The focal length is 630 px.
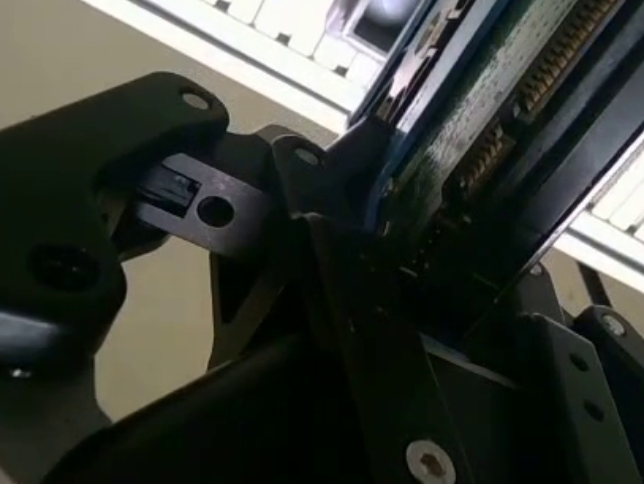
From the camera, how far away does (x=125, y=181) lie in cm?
9.5

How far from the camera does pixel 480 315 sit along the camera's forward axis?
113mm

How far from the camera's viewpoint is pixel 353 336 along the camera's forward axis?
0.080 meters

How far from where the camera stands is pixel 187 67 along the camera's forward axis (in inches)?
49.21

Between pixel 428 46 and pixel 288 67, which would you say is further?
pixel 288 67

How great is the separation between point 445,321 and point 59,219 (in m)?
0.067

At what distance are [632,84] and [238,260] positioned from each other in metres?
0.072

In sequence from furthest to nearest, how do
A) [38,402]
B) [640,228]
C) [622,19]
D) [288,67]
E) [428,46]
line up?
[640,228], [288,67], [428,46], [622,19], [38,402]

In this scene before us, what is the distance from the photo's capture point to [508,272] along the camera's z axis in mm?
109

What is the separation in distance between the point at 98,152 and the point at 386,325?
0.047 metres

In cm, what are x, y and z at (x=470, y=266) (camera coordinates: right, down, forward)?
(2.7, 0.4, 11.0)

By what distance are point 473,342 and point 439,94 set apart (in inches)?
2.03

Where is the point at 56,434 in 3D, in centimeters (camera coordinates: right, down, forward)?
(-2.6, 1.9, 6.7)

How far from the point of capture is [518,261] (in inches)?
4.25

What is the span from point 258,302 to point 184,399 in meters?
0.029

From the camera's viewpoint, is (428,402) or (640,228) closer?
(428,402)

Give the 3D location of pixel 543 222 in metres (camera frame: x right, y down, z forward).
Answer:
(0.038, -0.003, 0.104)

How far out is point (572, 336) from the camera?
0.102 metres

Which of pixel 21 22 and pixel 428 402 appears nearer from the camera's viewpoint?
pixel 428 402

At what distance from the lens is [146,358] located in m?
1.732

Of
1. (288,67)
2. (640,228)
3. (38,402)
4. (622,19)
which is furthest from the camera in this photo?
(640,228)

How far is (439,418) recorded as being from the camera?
0.074 meters

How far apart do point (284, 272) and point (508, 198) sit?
0.040 m
